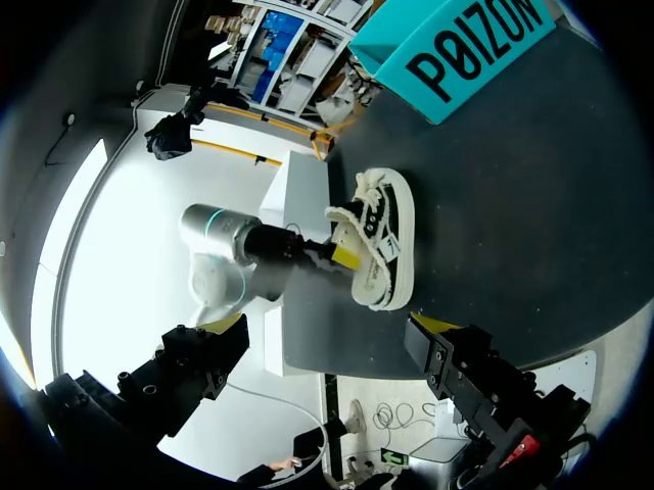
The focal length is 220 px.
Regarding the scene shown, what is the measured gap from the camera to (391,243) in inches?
12.48

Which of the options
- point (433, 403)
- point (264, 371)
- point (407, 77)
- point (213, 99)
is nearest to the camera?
point (407, 77)

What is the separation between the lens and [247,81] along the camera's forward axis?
2119 mm

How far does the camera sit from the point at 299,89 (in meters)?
1.823

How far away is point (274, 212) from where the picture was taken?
0.923 m

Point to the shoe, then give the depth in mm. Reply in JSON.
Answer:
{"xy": [383, 240], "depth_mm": 315}

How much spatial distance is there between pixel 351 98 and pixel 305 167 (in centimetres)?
190.1

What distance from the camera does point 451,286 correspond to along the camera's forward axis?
0.259m

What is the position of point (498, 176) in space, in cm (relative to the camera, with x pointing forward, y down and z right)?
(21.2, -8.9, 22.7)

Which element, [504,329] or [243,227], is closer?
[504,329]

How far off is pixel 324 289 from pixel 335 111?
2.353m

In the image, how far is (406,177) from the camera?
37.7 centimetres

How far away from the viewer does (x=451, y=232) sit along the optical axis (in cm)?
27.6

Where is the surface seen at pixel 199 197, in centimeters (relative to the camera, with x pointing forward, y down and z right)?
(166.4, -40.4, -115.3)

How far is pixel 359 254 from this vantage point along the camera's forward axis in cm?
35.0

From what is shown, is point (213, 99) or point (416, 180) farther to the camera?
point (213, 99)

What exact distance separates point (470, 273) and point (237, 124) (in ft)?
7.916

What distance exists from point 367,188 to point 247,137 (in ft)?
7.291
